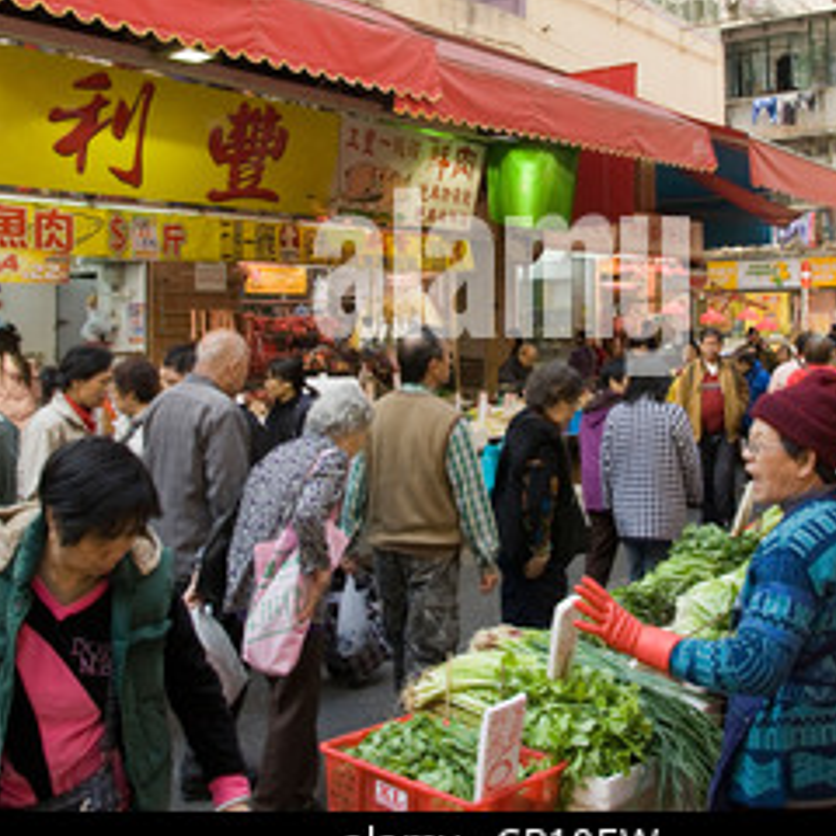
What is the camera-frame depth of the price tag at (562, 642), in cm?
295.1
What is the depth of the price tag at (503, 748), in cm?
263.1
